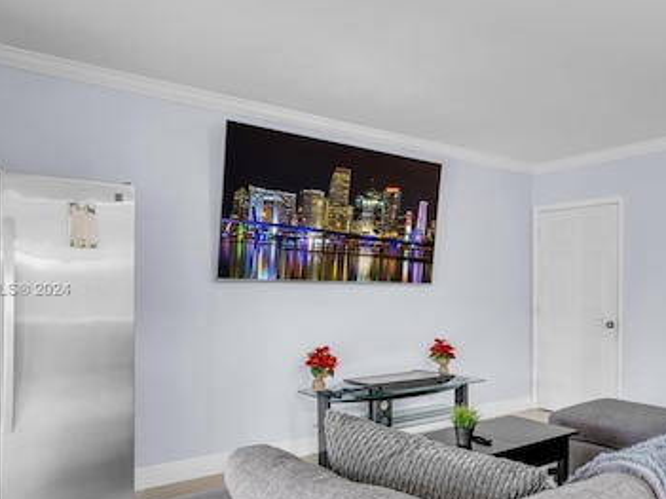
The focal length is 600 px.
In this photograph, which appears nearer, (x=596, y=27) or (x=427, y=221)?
(x=596, y=27)

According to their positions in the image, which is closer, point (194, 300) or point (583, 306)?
point (194, 300)

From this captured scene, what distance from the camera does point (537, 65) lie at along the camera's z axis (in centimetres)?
318

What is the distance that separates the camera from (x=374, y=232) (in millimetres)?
4597

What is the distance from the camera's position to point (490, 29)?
9.14 feet

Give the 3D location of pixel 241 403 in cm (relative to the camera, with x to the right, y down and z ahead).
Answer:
(-58, 102, 402)

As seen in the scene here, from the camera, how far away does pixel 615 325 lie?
473 cm

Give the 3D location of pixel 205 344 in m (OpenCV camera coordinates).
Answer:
(-0.78, 0.61, 3.92)

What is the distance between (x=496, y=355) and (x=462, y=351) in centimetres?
42

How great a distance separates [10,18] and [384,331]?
9.66 ft

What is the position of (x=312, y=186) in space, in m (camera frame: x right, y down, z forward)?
(-0.12, -0.43, 4.28)

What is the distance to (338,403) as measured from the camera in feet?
14.1

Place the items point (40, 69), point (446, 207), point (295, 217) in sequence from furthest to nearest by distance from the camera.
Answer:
1. point (446, 207)
2. point (295, 217)
3. point (40, 69)

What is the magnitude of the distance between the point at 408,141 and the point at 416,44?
1.77 m

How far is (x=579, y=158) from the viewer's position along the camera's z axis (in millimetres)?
5102

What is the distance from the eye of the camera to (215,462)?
3895 millimetres

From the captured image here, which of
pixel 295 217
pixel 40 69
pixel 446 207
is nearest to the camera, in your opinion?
pixel 40 69

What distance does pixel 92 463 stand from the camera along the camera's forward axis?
2995mm

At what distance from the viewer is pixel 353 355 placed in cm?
448

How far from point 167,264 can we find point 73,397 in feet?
3.48

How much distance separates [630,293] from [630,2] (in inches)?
113

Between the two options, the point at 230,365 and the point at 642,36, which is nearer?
the point at 642,36

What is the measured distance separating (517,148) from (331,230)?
5.98 ft
